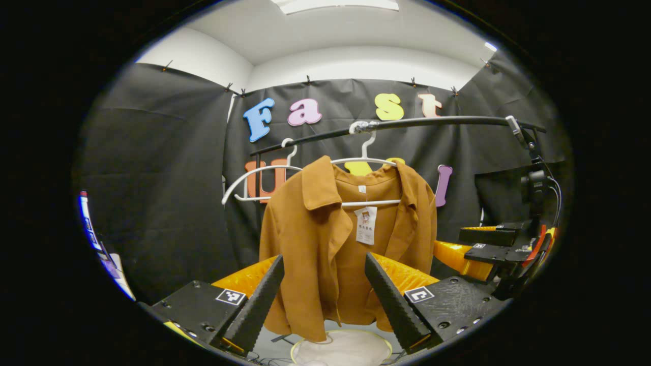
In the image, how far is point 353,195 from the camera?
0.331 meters

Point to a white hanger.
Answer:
(363, 161)

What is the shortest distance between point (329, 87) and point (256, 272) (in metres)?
1.122

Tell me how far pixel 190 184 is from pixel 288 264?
0.829m

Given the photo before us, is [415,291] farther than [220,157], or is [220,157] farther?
[220,157]

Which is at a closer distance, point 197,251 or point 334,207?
point 334,207

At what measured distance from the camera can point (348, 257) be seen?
0.320 metres

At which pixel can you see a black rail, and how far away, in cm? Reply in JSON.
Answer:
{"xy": [432, 122], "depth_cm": 23.5}

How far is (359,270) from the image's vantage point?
1.039ft

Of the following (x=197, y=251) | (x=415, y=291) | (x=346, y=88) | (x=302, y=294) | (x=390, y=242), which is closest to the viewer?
(x=415, y=291)

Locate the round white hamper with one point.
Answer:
(343, 348)

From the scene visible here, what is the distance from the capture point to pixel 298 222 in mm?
276

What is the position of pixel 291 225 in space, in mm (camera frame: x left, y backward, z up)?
(65, -272, -77)

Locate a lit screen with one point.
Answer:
(89, 223)

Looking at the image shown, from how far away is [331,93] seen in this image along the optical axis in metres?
0.886

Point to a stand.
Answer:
[531,185]

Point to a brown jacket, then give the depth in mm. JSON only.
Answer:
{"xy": [325, 239], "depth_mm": 280}

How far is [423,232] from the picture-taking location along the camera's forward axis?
0.943ft

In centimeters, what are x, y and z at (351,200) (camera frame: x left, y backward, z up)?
(-4.6, -33.2, -3.2)

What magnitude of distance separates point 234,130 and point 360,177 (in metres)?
1.003

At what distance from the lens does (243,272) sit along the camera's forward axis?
3.75 inches

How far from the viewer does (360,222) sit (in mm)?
330

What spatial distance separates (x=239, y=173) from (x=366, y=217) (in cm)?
90.6
